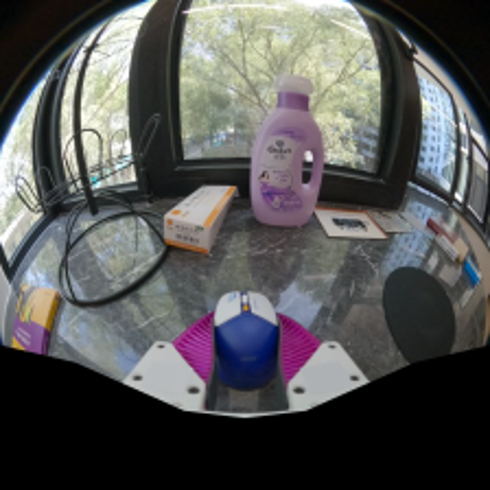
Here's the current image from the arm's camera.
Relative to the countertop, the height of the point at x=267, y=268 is 0.0 cm.
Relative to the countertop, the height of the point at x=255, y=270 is 0.0 cm.
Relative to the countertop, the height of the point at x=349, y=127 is 20.6 cm.
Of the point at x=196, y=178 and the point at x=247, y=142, the point at x=196, y=178 is lower.
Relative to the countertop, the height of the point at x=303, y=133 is 17.3 cm.
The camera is 19.0 cm above the countertop.
